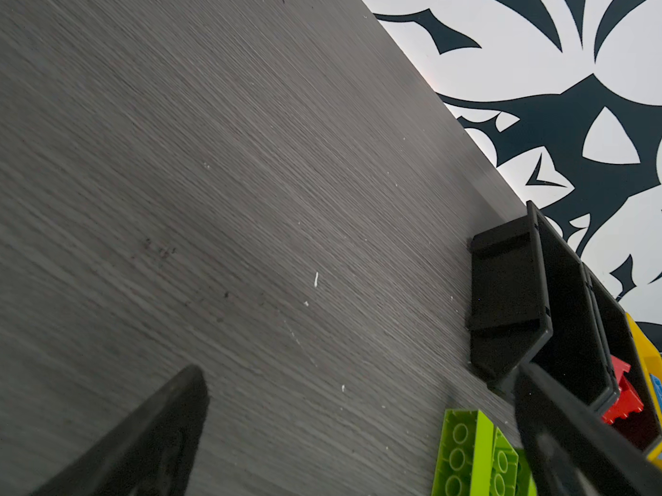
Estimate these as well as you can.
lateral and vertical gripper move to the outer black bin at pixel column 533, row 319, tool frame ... right 15 centimeters and down 11 centimeters
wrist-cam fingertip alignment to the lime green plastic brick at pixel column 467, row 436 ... right 8 centimeters and down 16 centimeters
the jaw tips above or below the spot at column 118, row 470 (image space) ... above
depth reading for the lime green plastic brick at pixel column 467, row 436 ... 23 centimeters
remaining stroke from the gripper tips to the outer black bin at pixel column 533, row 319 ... 14 centimeters
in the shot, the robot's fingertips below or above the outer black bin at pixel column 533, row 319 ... below
